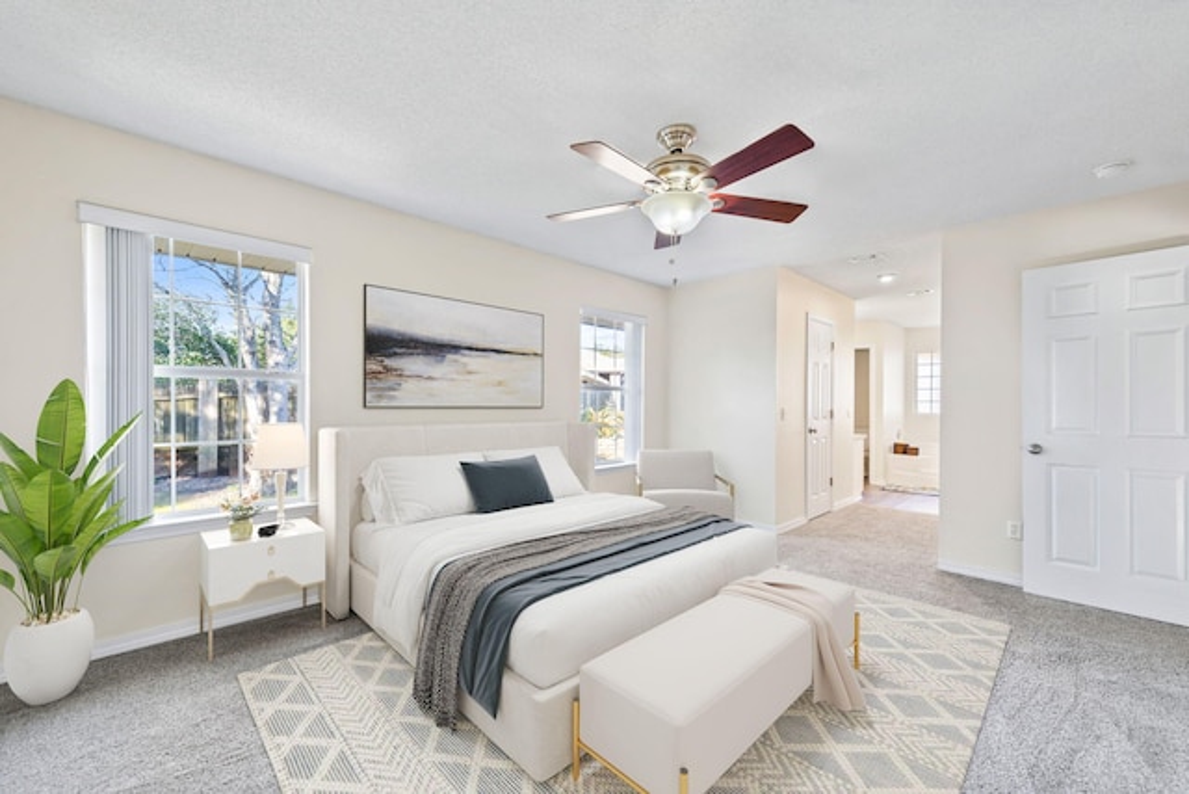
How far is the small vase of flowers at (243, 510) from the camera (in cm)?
264.3
